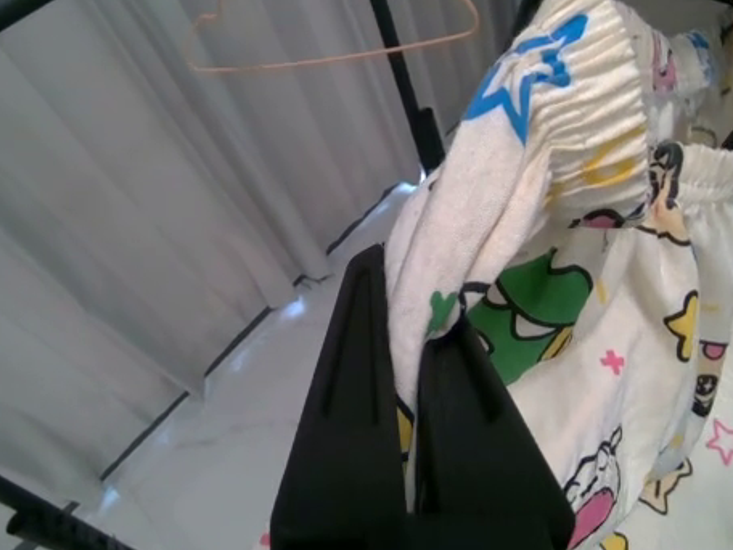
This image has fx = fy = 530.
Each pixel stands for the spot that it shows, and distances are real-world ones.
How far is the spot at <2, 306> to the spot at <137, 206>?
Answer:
Around 15.3 inches.
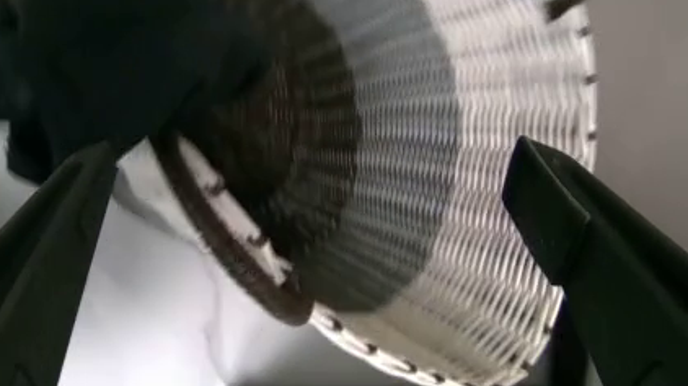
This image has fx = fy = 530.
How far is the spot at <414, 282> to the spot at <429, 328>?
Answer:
Around 2.6 inches.
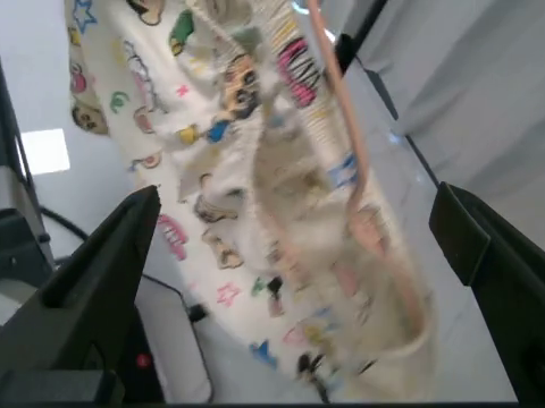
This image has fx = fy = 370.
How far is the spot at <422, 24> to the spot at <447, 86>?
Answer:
Around 11.1 inches.
